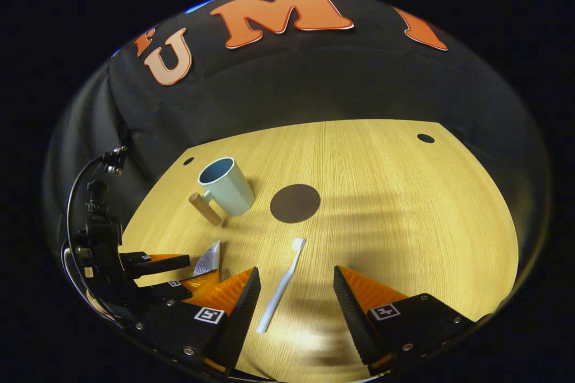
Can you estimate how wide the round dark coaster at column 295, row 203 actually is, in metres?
0.095 m.
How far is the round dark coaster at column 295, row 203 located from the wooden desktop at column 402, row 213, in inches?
7.6 in.
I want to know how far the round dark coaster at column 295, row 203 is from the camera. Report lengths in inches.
12.2 in.
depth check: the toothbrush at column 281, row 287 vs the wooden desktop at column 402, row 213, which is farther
The wooden desktop.
